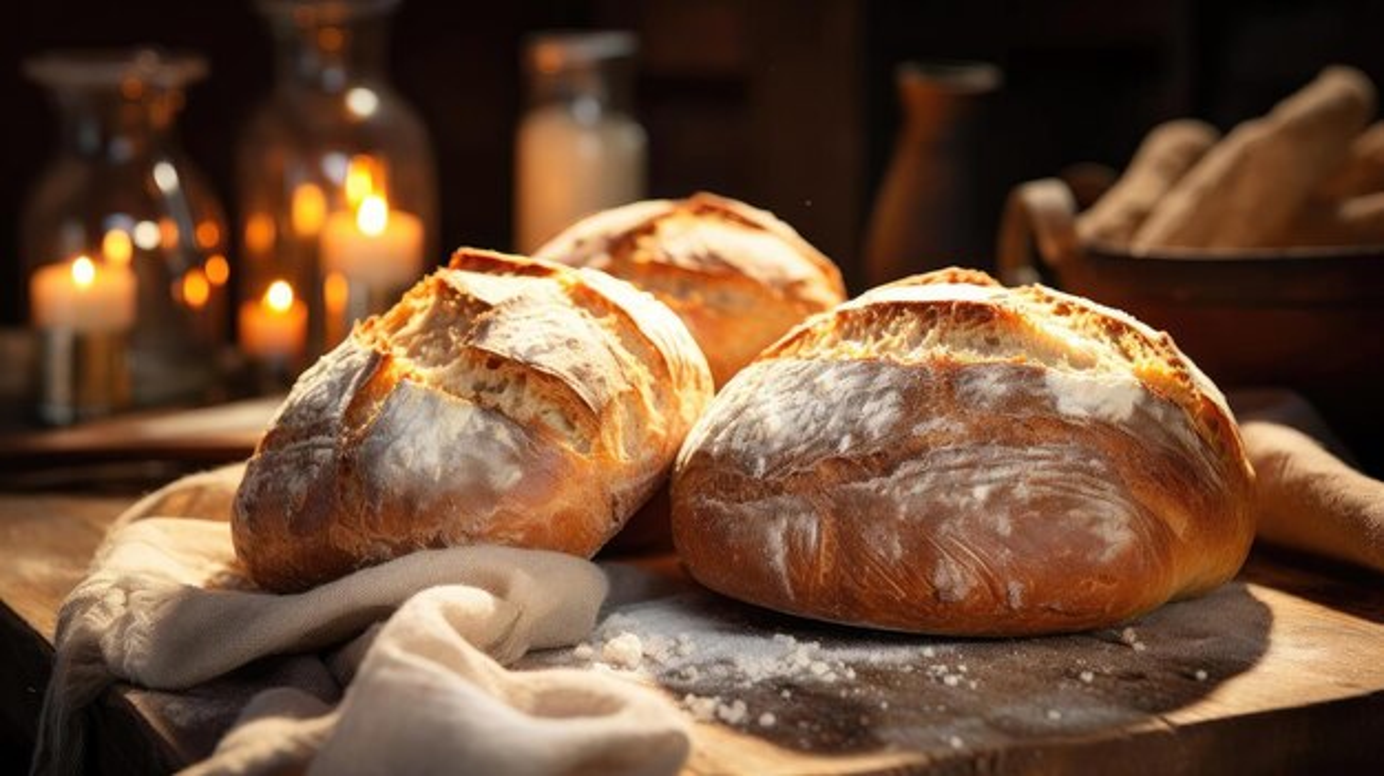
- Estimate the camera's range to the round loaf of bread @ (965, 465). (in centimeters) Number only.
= 120
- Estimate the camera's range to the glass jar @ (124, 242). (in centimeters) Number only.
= 181
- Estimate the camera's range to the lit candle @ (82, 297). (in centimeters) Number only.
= 173
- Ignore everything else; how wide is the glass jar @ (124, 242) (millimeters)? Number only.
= 121
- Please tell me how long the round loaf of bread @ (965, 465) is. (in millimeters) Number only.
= 230
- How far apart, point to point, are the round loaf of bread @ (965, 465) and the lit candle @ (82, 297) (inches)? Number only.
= 28
